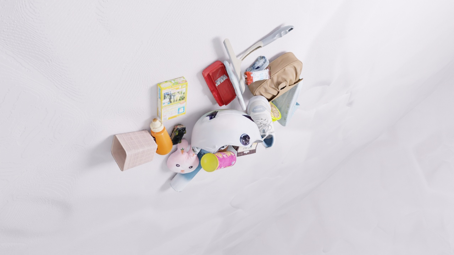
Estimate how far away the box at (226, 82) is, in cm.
105.5
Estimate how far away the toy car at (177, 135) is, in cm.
113.4
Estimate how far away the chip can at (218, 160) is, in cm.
129.8
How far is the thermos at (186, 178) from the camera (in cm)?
133.4
